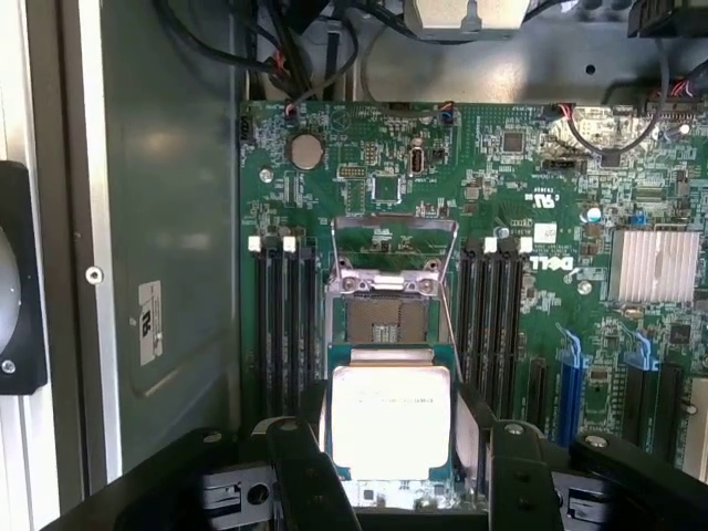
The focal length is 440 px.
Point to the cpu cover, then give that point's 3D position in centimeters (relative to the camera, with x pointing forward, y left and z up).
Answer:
(379, 280), at (25.8, -1.6, -0.6)

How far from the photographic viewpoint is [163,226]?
16.9 cm

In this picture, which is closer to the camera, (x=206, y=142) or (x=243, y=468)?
(x=243, y=468)

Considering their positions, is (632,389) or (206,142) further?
(632,389)

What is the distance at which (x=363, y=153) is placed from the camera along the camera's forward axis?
25.8 centimetres

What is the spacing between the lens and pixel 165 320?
17.5cm

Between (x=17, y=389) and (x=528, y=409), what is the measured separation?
34.4cm

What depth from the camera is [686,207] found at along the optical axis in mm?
255

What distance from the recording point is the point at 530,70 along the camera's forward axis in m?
0.261

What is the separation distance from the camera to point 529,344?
26.8cm

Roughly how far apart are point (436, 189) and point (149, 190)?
0.527ft

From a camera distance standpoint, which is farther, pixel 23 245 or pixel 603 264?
pixel 23 245

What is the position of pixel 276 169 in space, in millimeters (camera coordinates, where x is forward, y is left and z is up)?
(261, 46, 60)

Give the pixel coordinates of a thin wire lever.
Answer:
[448, 315]

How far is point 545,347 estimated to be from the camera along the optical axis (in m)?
0.268

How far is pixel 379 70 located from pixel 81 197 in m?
0.202

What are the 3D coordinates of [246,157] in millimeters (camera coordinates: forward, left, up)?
(260, 64, 68)

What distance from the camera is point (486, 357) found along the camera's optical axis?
0.874 feet

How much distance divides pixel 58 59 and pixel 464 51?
0.222 metres
